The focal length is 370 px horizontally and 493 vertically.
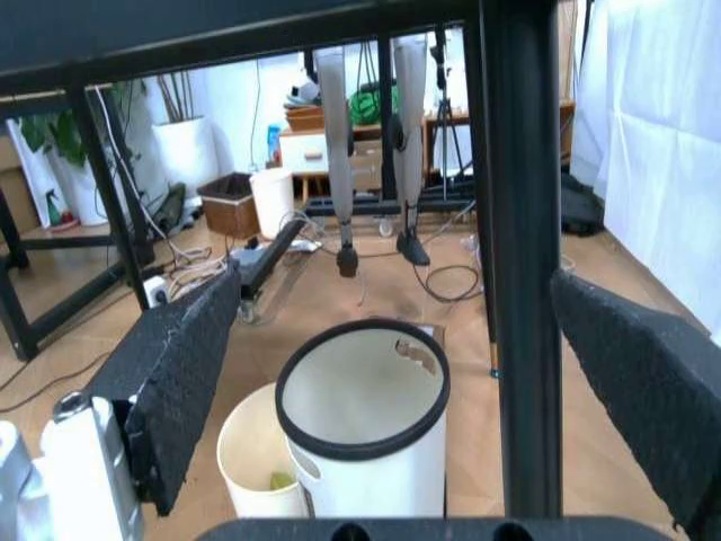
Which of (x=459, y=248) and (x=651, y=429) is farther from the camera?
(x=459, y=248)

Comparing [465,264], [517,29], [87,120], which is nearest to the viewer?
[517,29]

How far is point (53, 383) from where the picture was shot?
1303 millimetres

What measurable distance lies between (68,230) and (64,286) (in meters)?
0.989

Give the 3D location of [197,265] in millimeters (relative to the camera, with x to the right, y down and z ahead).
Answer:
(-872, -23, 1978)

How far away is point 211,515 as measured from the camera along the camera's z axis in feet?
2.821

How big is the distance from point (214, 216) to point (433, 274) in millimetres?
1422

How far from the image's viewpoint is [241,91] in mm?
2695

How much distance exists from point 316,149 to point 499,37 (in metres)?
2.227

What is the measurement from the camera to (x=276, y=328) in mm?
1451

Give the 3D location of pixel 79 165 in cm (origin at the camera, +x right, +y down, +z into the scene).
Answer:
(-196.4, -55.8, 254.2)

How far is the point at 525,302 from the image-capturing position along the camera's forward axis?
0.264 m

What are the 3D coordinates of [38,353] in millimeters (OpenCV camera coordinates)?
(-1292, 251, 1457)

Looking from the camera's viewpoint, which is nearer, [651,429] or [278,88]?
[651,429]

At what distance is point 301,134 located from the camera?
92.81 inches

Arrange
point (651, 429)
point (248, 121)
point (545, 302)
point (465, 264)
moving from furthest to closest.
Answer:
point (248, 121) → point (465, 264) → point (545, 302) → point (651, 429)

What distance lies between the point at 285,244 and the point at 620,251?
4.809 feet

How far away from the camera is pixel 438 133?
7.506ft

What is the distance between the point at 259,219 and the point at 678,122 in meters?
1.868

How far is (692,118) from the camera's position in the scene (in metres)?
1.069

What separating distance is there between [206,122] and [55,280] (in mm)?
1187

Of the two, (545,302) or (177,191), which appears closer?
(545,302)

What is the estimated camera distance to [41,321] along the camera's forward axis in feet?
4.863
